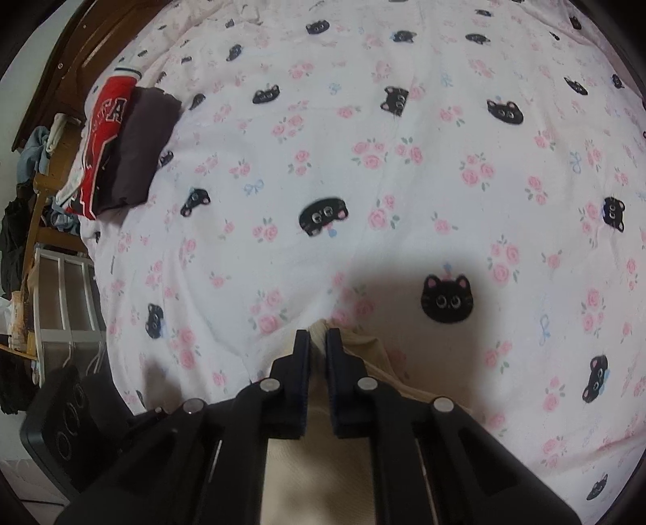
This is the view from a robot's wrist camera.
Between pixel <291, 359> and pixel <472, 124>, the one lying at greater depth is pixel <472, 124>.
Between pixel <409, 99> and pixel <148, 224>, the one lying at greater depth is pixel <148, 224>.
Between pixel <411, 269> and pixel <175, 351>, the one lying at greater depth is pixel <175, 351>.
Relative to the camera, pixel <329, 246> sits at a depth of 15 cm.
